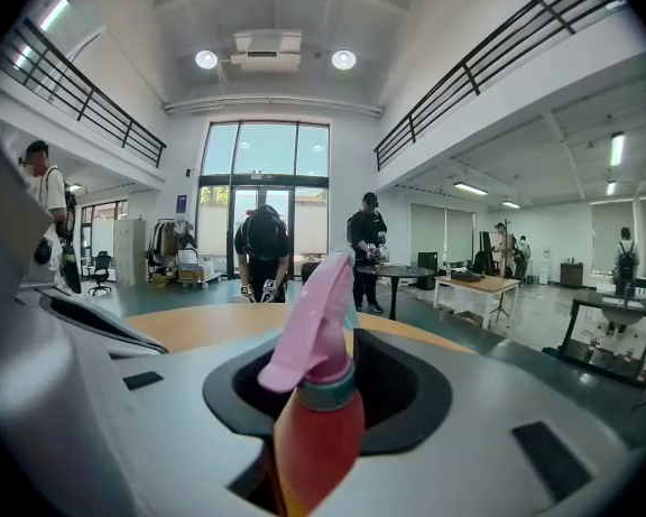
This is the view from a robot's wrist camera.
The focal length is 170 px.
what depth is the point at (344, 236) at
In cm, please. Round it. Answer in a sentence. Looking through the camera, the point at (344, 236) is about 343 centimeters away.
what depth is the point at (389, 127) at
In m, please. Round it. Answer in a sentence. The estimated depth of the point at (389, 127) from the camera is 2.76 meters.
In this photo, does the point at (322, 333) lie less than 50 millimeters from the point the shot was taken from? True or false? false
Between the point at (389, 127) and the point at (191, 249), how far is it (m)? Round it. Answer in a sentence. A string stretched from the point at (191, 249) to the point at (389, 127) would measure 4.40 meters.
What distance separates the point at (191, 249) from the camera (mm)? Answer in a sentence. The distance between the lens and the point at (191, 249) is 2440 millimeters.
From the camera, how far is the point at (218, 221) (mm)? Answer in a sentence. The distance from the camera to the point at (218, 221) is 3254 millimeters.
